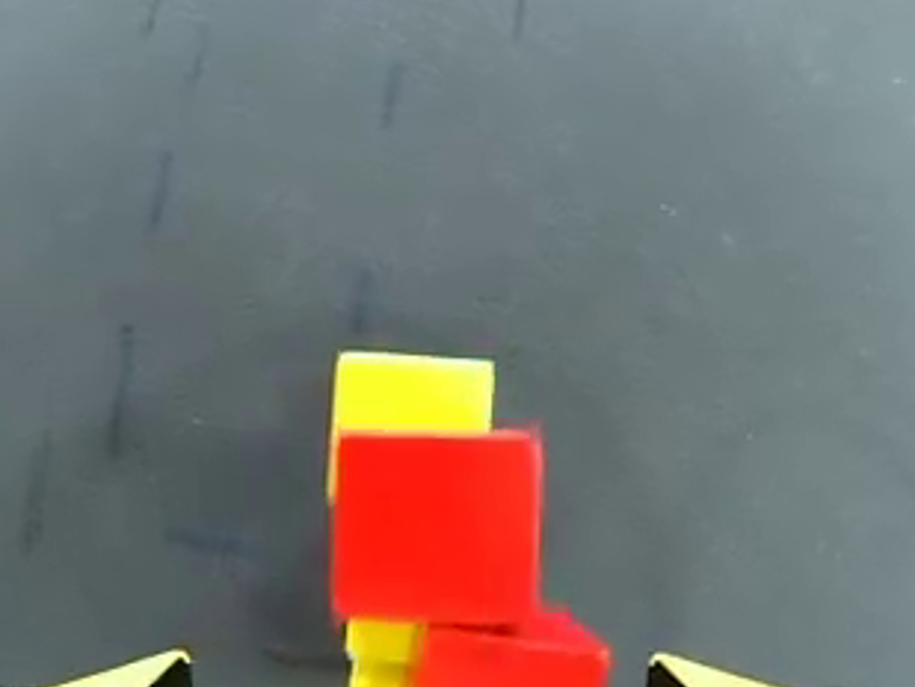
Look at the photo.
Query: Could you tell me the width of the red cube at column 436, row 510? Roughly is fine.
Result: Something like 3 cm.
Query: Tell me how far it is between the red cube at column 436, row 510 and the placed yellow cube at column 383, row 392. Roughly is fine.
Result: Just about 4 cm.
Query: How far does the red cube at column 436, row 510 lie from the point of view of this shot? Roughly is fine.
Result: Around 9 cm.
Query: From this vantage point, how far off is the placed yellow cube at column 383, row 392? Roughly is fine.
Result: Maybe 13 cm.
